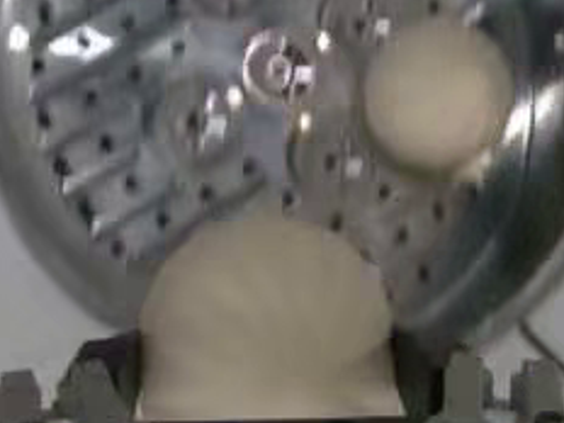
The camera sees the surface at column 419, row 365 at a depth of 225 millimeters.
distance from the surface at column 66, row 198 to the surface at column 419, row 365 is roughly 206 millimeters
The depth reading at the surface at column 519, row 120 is 409 millimeters.
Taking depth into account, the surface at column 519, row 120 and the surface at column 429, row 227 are 71 millimeters apart.
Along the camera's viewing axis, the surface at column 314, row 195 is 403 millimeters out.
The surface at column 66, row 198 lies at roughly 369 millimeters from the camera.
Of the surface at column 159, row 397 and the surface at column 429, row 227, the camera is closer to the surface at column 159, row 397.
